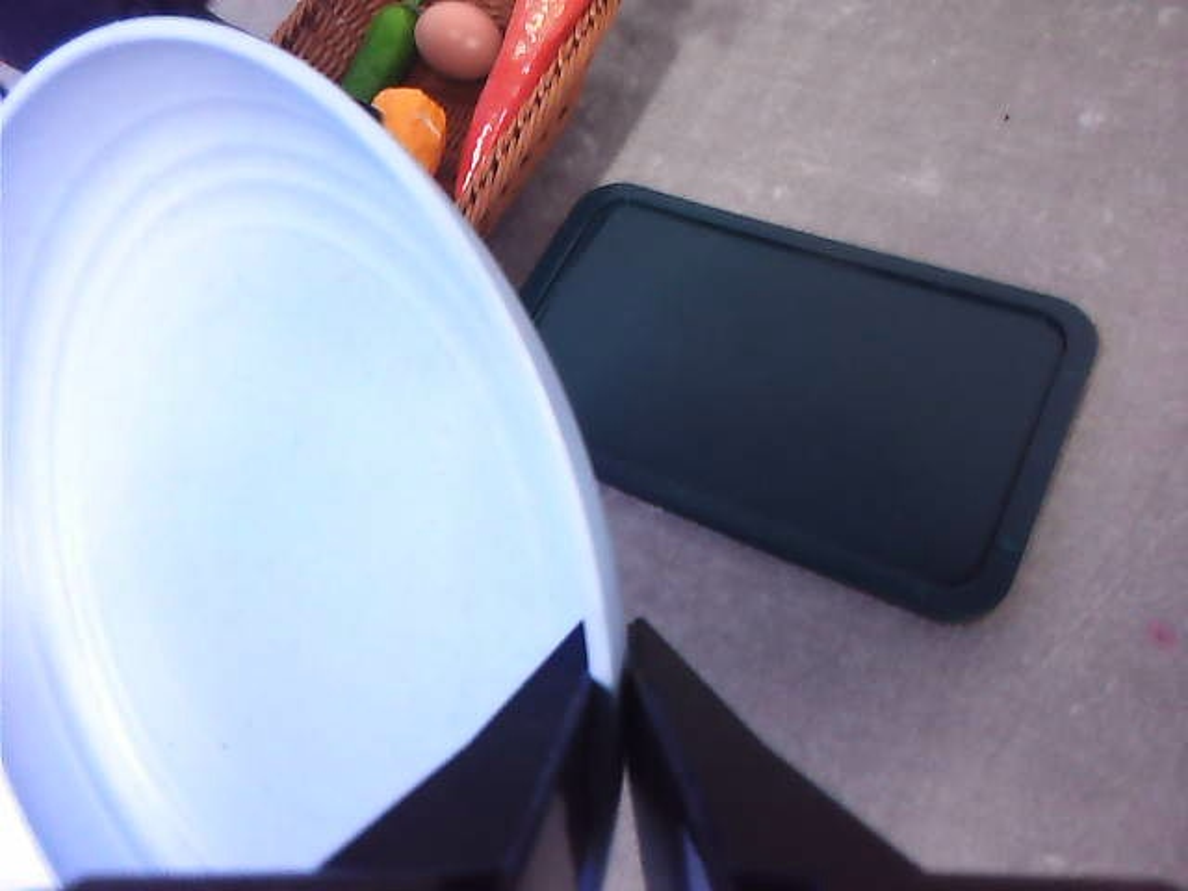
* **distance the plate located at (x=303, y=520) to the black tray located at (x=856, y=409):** 0.280 m
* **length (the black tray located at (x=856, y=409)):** 0.268 m
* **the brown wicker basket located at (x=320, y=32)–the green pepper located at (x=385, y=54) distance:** 0.041 m
